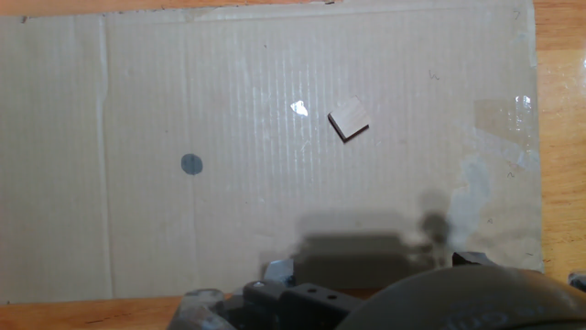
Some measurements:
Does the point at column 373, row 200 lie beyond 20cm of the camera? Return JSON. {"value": true}
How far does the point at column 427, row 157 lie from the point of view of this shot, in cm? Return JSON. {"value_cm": 41.7}
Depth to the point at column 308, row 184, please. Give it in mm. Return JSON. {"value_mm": 418}
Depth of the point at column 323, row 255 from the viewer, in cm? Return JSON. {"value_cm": 41.9}
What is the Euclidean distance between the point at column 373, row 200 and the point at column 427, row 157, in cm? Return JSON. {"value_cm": 6.9}
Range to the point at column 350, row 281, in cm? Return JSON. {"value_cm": 41.9}
